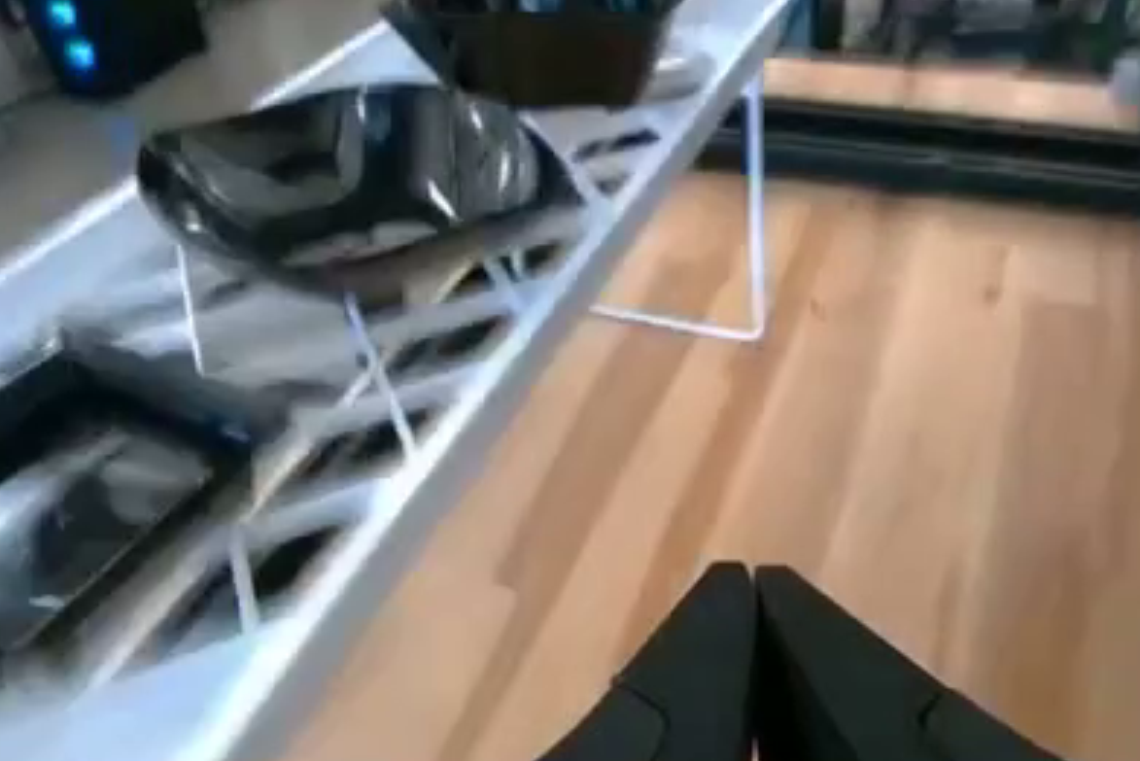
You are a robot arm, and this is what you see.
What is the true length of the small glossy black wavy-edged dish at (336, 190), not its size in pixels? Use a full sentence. At full length, the small glossy black wavy-edged dish at (336, 190) measures close to 0.070 m.
